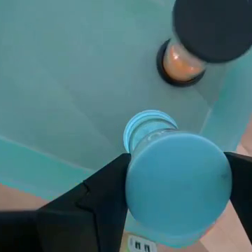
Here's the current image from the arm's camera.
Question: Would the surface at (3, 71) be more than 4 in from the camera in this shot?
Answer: yes

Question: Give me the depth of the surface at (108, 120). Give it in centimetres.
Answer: I'd say 21.4 cm.

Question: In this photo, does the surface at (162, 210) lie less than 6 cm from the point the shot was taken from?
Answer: no

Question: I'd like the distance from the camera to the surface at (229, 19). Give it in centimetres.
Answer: Around 10.8 cm.

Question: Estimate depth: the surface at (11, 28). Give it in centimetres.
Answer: Its depth is about 21.4 cm.

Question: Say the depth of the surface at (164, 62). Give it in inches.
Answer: Looks like 7.8 in.

